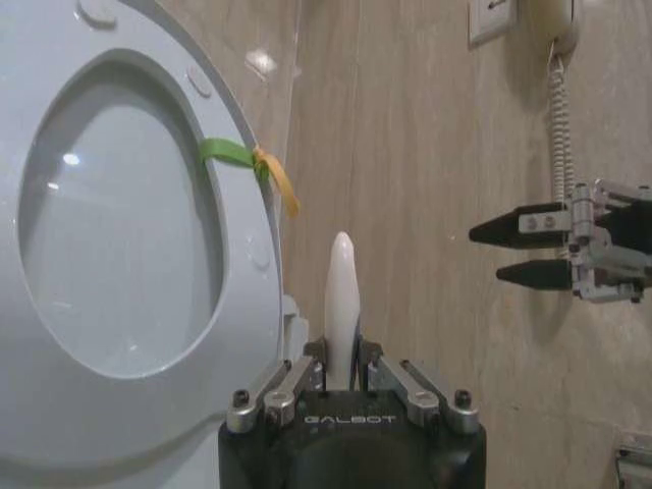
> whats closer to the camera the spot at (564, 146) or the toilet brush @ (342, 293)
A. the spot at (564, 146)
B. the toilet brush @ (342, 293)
B.
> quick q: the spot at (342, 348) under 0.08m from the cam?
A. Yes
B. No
B.
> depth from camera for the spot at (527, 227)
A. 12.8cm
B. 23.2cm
B.
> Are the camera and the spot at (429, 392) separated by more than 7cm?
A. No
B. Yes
B.
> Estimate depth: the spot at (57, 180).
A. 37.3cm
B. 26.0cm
A.
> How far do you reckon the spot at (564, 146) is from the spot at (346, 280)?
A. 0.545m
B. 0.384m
A.
